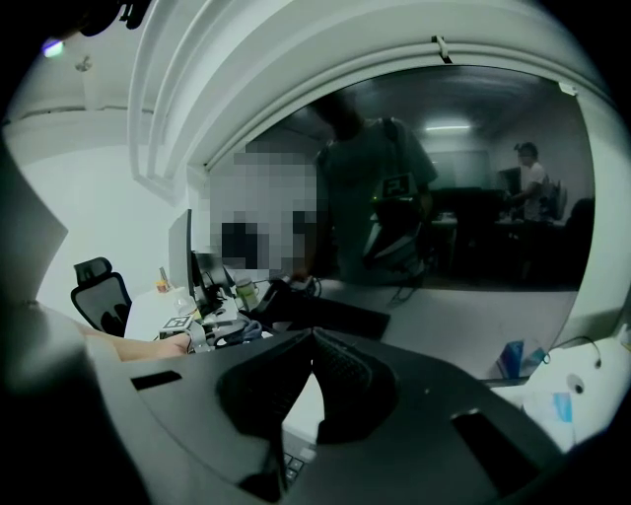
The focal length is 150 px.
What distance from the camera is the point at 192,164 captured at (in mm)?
961

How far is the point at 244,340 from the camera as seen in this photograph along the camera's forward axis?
306 millimetres

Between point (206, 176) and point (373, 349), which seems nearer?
point (373, 349)

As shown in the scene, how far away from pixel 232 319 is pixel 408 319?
0.66 m

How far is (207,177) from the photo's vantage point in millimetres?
1095

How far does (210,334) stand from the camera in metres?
0.25

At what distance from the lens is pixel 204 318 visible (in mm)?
530

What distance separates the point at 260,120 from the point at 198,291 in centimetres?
97.9

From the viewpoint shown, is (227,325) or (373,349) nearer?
(373,349)

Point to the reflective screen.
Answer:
(445, 217)

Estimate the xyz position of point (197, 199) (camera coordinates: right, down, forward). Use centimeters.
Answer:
(-102.6, -47.8, 105.5)

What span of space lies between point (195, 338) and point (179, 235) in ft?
1.46

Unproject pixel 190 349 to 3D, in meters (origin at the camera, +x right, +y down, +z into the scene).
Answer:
(-0.228, 0.174, 0.196)

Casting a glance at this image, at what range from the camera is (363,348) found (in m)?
0.07

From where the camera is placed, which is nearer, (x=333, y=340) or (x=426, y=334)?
(x=333, y=340)

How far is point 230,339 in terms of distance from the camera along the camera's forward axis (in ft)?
0.94

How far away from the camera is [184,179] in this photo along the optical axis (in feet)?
3.20

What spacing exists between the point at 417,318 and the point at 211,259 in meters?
0.95
